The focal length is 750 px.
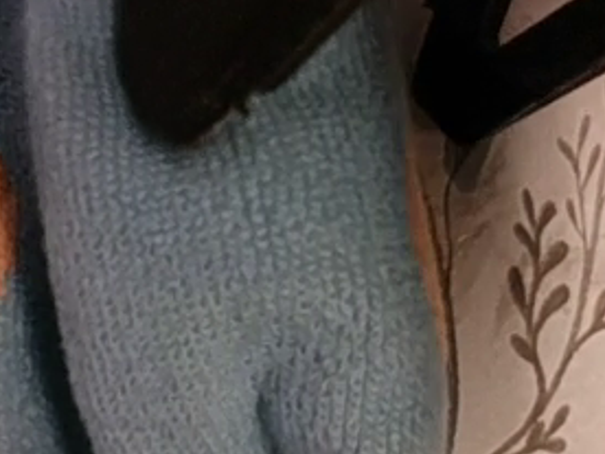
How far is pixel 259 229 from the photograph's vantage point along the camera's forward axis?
81mm

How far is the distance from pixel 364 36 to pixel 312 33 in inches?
0.98

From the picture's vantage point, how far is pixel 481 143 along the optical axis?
12.0 centimetres

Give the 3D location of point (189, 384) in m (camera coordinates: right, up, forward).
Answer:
(-0.013, -0.018, 0.083)

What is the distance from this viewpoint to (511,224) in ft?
0.39

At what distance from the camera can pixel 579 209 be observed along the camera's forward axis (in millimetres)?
121

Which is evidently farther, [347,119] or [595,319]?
[595,319]

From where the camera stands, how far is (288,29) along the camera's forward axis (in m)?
0.06

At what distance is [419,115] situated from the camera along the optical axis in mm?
120

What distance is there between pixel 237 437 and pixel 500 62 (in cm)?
6.6

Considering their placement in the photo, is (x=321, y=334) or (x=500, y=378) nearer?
(x=321, y=334)

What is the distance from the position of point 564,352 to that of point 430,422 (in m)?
0.04

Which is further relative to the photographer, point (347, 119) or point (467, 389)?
point (467, 389)

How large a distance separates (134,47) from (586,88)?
8.2cm

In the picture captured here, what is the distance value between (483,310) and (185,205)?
0.189 ft

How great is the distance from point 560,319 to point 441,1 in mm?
56

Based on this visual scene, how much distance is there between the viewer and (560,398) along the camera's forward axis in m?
0.12

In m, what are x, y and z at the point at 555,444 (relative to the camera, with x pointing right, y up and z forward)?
(0.042, -0.037, 0.116)

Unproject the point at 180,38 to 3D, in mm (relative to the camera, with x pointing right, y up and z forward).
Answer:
(-12, 18, 70)

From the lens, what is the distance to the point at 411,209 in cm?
8.9

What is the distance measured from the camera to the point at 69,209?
0.08 m
